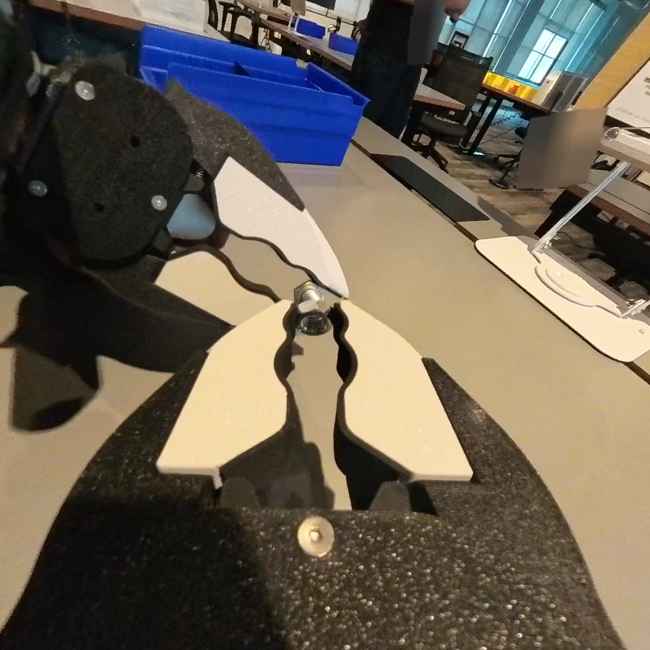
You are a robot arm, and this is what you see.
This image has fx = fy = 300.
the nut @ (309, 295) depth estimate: 0.140 meters.
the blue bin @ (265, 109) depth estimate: 0.401 meters.
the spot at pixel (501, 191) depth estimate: 3.577 meters.
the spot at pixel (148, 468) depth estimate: 0.060 meters.
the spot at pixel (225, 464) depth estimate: 0.062 meters.
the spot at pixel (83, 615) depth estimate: 0.040 meters.
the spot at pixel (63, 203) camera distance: 0.116 meters.
